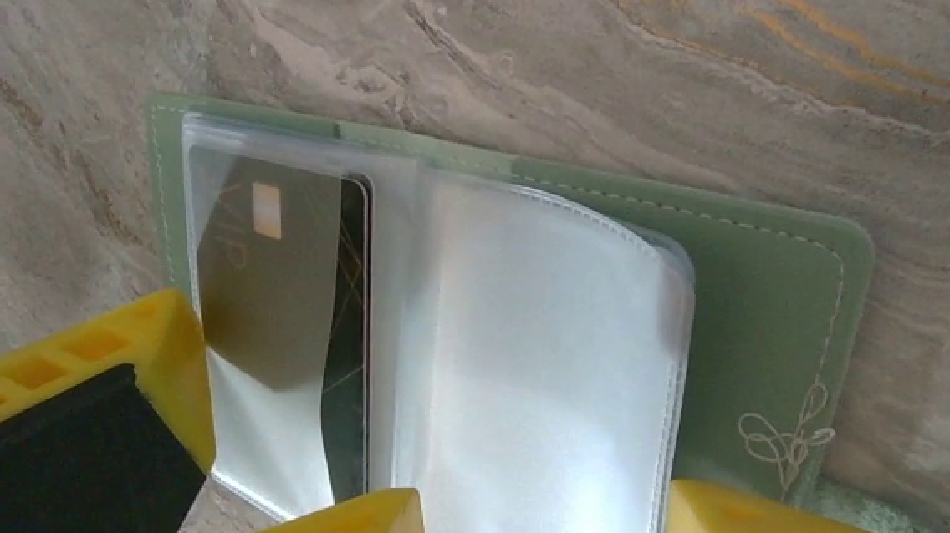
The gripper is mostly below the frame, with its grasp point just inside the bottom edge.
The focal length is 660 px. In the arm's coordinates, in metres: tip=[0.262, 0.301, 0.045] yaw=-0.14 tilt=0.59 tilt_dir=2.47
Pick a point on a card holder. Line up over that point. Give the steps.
Card holder: pixel (529, 335)
Going straight down, the gripper lands at: (607, 456)
Error right in the image ~ -0.015 m
Error up in the image ~ 0.020 m
Image right, in the arm's axes = (cos(yaw), sin(yaw)) = (cos(-0.14), sin(-0.14)) = (0.990, -0.140)
Image up, in the arm's axes = (-sin(yaw), cos(yaw)) = (0.140, 0.990)
Move = error right * image right + error up * image up = -0.015 * (0.990, -0.140) + 0.020 * (0.140, 0.990) = (-0.012, 0.022) m
New position = tip + move = (0.262, 0.301) + (-0.012, 0.022) = (0.250, 0.323) m
Length of the move = sqrt((-0.012)**2 + 0.022**2) = 0.025 m
Lined up before moving (within 0.02 m)? 0.025 >= 0.02, so no
